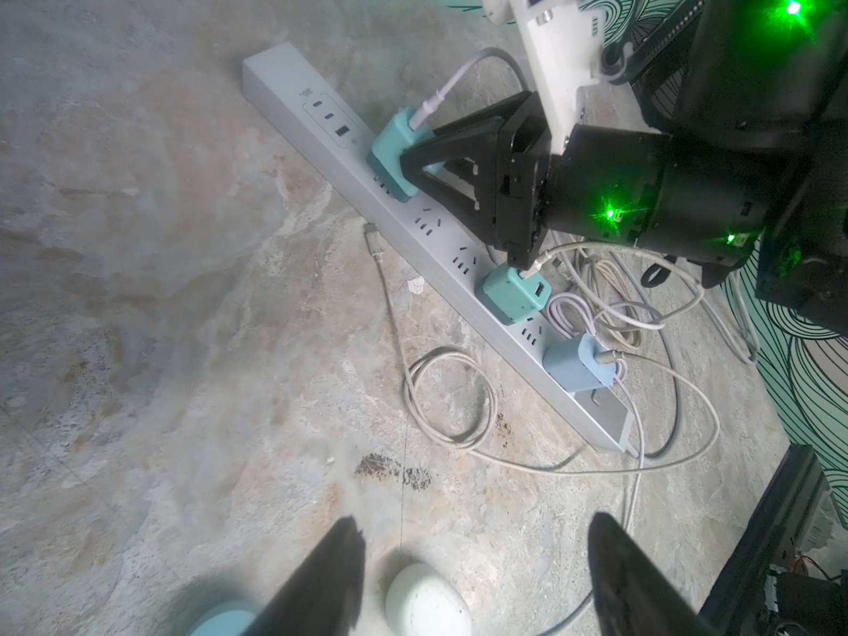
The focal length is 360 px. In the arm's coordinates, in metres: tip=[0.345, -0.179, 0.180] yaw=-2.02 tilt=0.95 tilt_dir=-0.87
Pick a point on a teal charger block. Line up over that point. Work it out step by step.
Teal charger block: pixel (510, 294)
Where the gripper would land: (344, 493)
Gap right in the image ≈ 0.093 m
Gap up in the image ≈ 0.130 m
Image right, in the arm's axes = (cos(yaw), sin(yaw)) = (cos(-2.02), sin(-2.02)) = (-0.434, -0.901)
Image up, in the arm's axes = (-sin(yaw), cos(yaw)) = (0.901, -0.434)
Move = gap right · image right + gap up · image up = 0.093 · (-0.434, -0.901) + 0.130 · (0.901, -0.434) = (0.077, -0.140) m
Target = tip + move = (0.345, -0.179) + (0.077, -0.140) = (0.422, -0.319) m
Length of the move = √(0.077² + (-0.140)²) = 0.160 m
Already lined up (within 0.02 m)? 0.160 ≥ 0.02, so no
